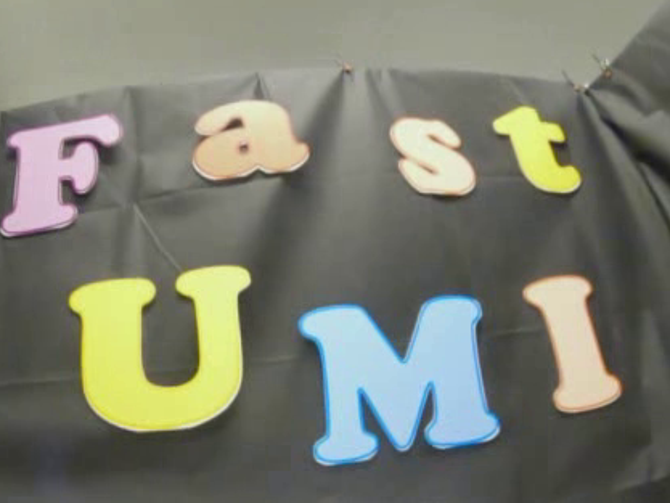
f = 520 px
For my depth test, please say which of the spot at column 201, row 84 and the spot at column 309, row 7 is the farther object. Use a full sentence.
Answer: Out of the spot at column 201, row 84 and the spot at column 309, row 7, the one further from the camera is the spot at column 309, row 7.
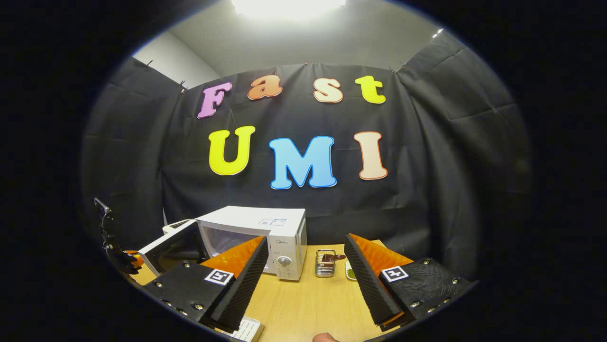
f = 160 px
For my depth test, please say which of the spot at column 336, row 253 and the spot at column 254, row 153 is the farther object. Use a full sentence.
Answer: Out of the spot at column 336, row 253 and the spot at column 254, row 153, the one further from the camera is the spot at column 254, row 153.
